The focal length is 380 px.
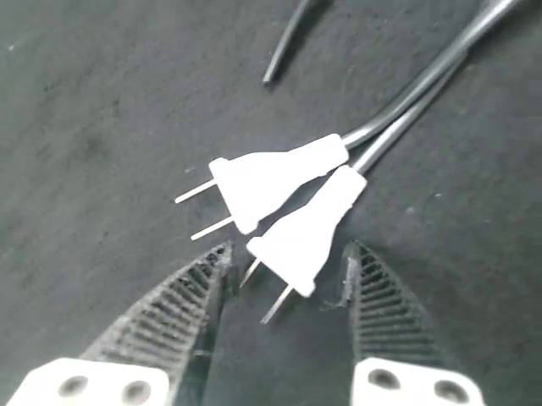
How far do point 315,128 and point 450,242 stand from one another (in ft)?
0.169

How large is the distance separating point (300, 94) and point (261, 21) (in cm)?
2.4

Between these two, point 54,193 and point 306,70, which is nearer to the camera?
point 306,70

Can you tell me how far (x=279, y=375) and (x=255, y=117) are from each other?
0.276 feet

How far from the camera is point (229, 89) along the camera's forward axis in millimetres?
119

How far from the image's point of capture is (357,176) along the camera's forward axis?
11.3 cm

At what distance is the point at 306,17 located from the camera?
0.112 meters

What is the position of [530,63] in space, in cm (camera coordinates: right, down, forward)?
(7.1, -3.6, 10.4)

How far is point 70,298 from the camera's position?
139mm

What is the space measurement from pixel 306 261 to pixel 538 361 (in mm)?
74

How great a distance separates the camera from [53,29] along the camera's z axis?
4.99 inches

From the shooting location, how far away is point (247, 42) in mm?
116

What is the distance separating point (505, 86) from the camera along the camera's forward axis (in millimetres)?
105

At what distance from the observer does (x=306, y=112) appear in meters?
0.115

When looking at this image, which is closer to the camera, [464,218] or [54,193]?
[464,218]

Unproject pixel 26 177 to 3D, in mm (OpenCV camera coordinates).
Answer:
(-84, -7, 136)

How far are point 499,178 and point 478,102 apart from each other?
0.022 m

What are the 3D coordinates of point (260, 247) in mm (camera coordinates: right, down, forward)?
(-2, 15, 116)

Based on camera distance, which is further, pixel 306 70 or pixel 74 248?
pixel 74 248

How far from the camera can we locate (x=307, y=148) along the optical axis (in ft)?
0.374

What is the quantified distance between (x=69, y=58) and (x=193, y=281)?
86mm
